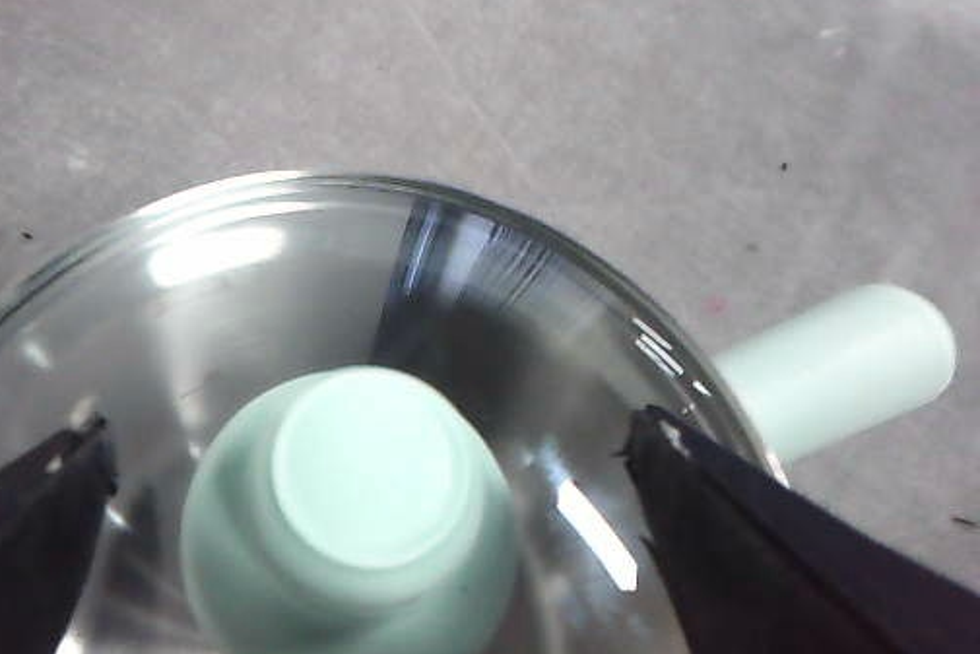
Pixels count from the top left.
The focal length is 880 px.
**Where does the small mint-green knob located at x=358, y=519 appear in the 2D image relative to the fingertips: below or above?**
below

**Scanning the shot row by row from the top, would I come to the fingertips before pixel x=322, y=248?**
no

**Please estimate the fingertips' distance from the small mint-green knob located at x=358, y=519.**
0.015 m

